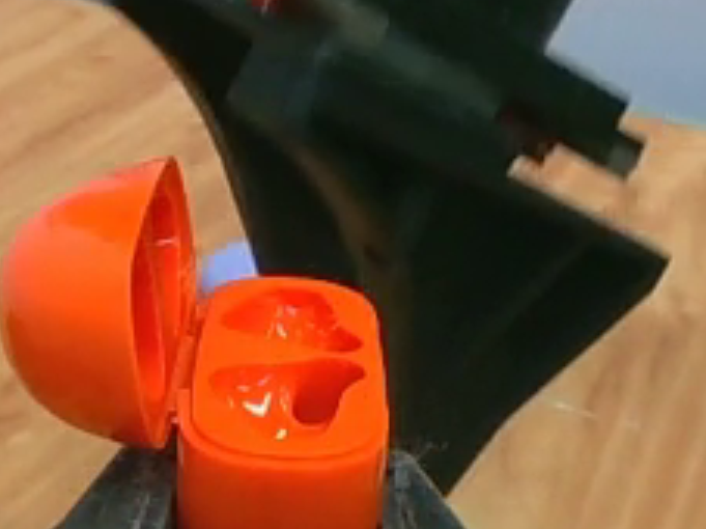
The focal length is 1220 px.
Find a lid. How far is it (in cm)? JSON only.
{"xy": [94, 287], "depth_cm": 11.3}
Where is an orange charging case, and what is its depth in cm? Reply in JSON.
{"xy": [259, 374], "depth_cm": 12.2}
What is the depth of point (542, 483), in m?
0.445
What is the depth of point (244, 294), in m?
0.136
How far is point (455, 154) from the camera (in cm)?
21.1
